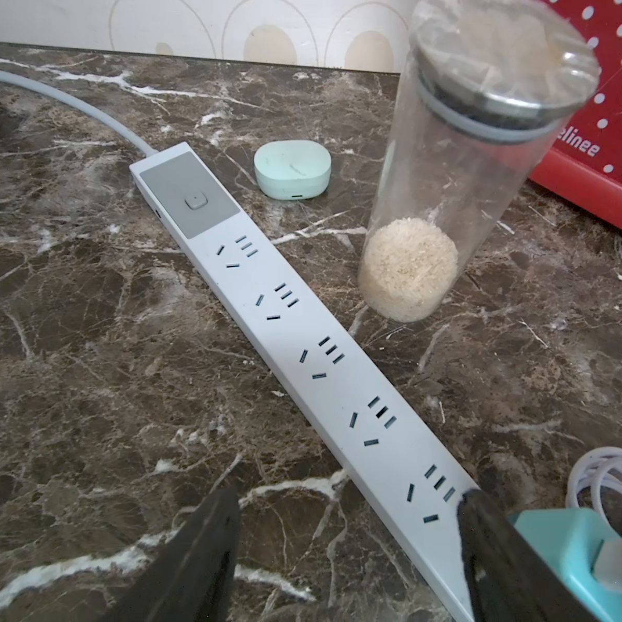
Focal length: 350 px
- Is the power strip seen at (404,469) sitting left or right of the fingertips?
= right
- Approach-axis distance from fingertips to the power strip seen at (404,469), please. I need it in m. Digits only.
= 0.059
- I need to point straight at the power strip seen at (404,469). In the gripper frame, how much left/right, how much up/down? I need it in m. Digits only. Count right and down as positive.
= 0.029, 0.057
